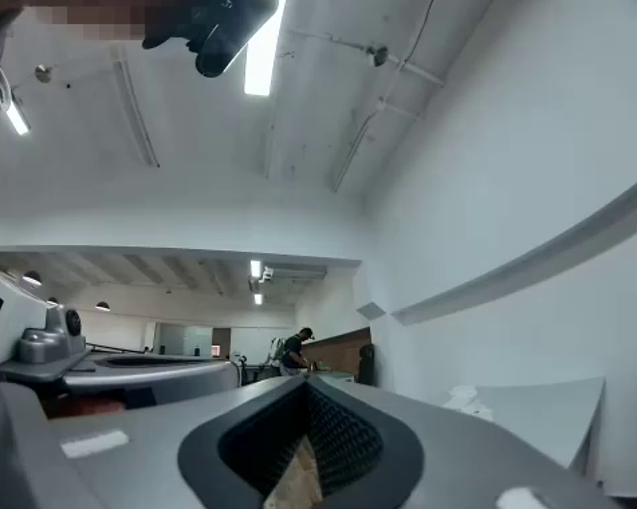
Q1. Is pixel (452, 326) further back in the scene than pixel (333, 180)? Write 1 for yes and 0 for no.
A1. 0

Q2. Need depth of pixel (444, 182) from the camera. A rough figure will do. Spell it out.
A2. one hundred forty-seven centimetres

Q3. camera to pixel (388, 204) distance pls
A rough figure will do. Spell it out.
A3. two hundred twenty-five centimetres

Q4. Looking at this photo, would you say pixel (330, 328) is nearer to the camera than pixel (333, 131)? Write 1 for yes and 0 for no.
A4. 0

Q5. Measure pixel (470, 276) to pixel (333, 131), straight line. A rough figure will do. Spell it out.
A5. two hundred three centimetres

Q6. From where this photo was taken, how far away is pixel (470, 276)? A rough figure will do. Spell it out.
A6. one hundred twenty centimetres

